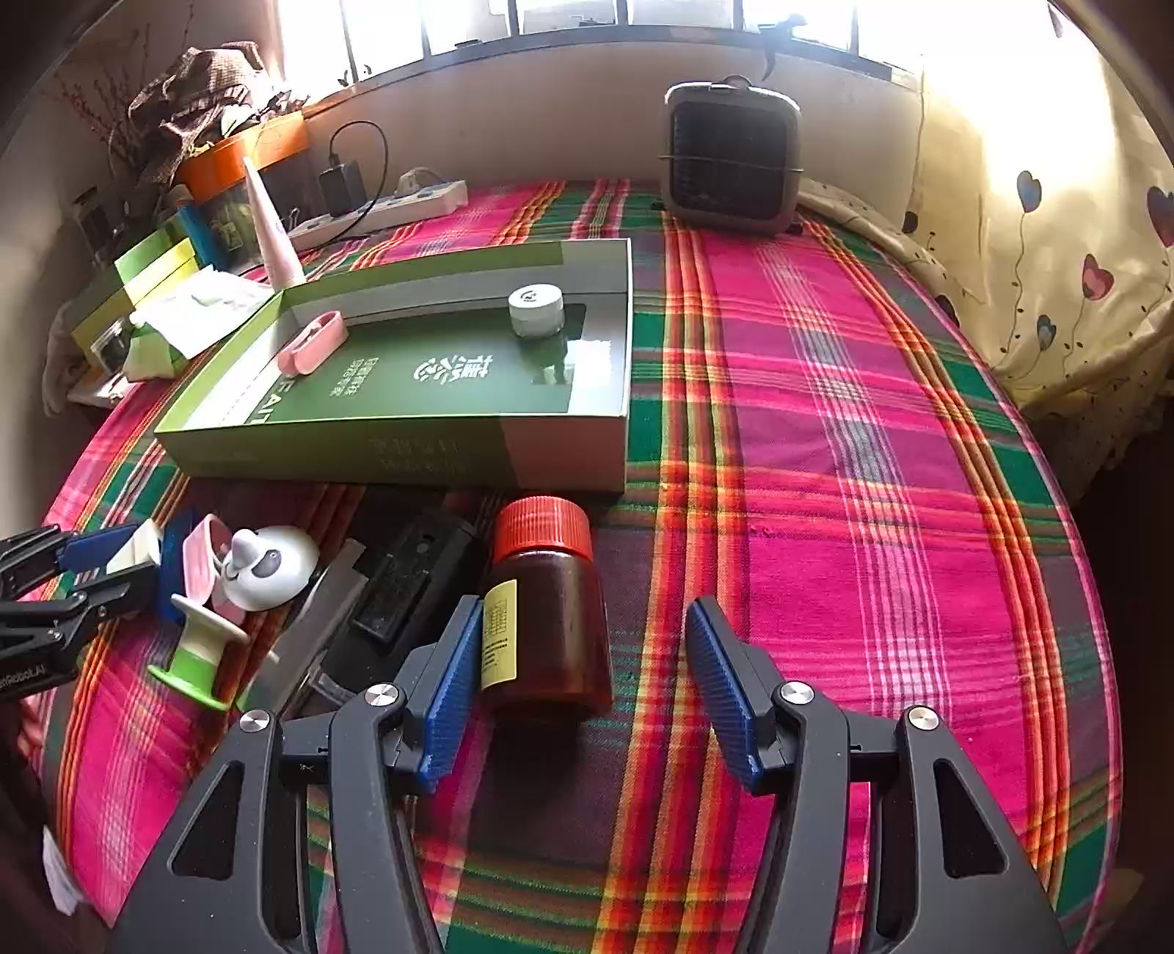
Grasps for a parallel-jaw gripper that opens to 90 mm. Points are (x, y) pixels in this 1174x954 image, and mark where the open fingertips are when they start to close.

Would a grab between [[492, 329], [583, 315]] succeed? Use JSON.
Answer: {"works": true}

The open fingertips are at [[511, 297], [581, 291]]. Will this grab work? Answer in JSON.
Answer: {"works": false, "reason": "misses"}

